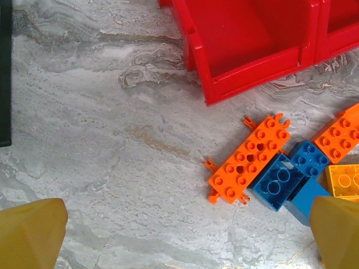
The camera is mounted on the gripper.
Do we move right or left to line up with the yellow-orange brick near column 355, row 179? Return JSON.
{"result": "right"}

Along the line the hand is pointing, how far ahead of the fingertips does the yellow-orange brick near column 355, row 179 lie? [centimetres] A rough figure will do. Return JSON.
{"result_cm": 13}

